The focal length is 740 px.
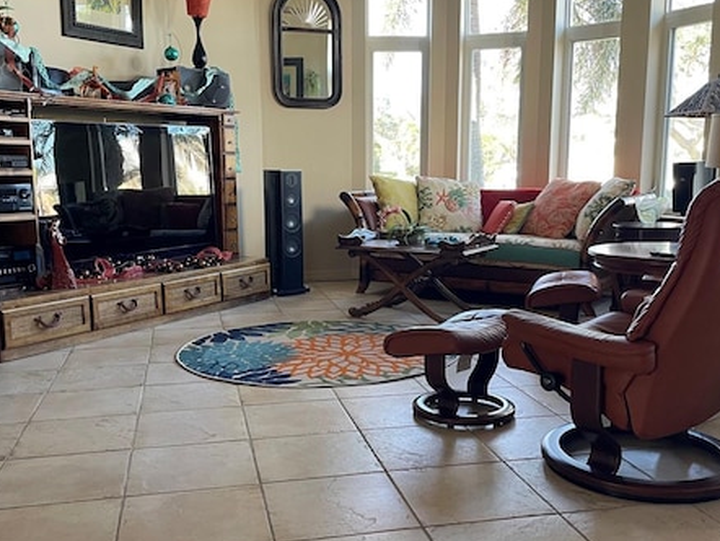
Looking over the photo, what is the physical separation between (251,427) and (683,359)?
1676mm

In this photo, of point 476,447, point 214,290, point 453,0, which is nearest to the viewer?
point 476,447

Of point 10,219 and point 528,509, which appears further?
point 10,219

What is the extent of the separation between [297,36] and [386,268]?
7.66 feet

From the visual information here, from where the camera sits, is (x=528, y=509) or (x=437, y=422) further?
(x=437, y=422)

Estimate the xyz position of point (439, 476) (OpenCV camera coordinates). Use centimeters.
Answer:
(27, 71, 253)

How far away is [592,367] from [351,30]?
4.88 metres

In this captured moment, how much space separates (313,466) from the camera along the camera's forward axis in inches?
103

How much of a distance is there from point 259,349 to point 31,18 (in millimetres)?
2609

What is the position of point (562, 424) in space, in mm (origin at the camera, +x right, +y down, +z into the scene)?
(845, 641, 3037)

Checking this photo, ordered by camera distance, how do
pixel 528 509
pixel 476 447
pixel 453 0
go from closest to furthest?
pixel 528 509
pixel 476 447
pixel 453 0

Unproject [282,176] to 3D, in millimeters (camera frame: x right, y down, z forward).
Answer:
(-597, -725, 5718)

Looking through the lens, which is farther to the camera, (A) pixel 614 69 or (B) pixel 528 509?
(A) pixel 614 69

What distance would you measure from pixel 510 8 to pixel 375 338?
358 cm

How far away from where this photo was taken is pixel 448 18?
654 cm

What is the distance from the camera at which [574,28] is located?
6225 millimetres

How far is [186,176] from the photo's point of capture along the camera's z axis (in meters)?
5.47

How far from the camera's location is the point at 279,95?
20.8 feet

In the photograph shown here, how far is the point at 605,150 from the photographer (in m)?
6.17

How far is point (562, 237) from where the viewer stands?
5.64 meters

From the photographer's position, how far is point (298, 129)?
6443 millimetres

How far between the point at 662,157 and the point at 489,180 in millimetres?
1541

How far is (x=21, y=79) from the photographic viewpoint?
4.25 m
